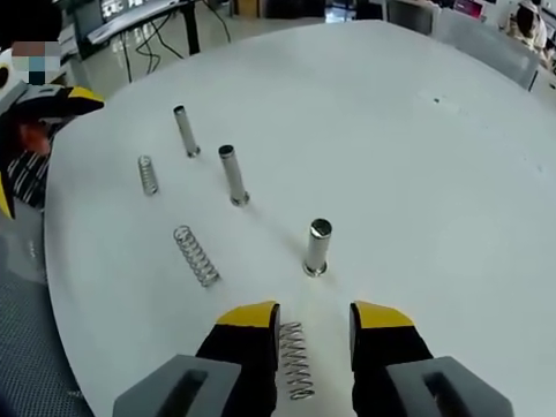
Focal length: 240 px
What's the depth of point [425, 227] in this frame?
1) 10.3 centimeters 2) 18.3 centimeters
2) 18.3 centimeters
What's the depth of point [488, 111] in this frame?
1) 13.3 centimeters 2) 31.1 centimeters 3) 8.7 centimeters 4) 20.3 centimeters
2) 31.1 centimeters
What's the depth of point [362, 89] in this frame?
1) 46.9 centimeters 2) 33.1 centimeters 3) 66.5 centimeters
2) 33.1 centimeters
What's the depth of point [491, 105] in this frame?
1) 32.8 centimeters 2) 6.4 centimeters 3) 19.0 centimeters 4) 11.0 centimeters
1) 32.8 centimeters
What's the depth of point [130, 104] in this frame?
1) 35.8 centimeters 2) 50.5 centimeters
1) 35.8 centimeters
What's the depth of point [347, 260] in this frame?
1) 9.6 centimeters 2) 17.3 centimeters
2) 17.3 centimeters
